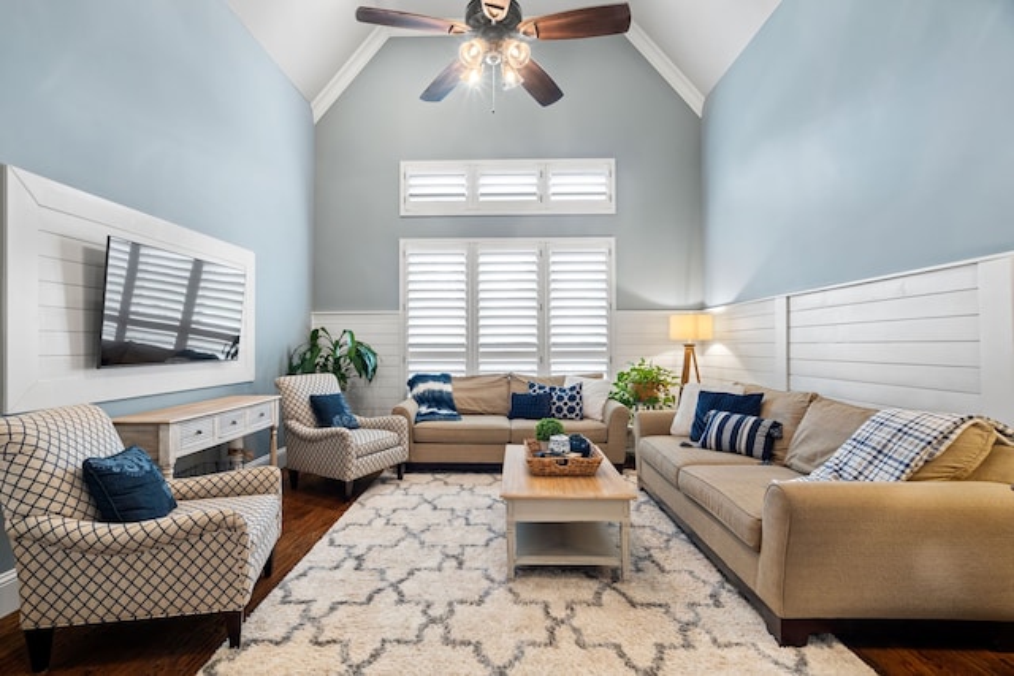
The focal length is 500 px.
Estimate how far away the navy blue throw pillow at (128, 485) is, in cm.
190.0
